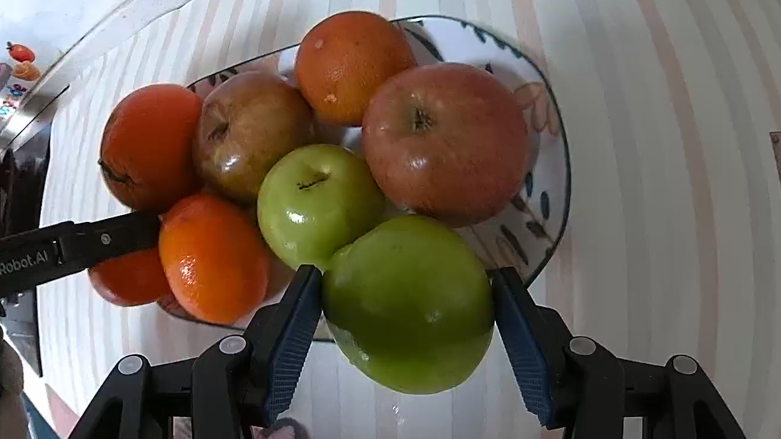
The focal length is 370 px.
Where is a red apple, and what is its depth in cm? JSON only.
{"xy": [443, 130], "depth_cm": 11.4}
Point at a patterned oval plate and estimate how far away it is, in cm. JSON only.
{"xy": [526, 232], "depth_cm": 14.6}
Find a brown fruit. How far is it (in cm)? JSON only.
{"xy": [254, 116], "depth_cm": 15.0}
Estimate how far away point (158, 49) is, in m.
0.299
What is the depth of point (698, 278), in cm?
13.2
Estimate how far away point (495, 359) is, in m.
0.154
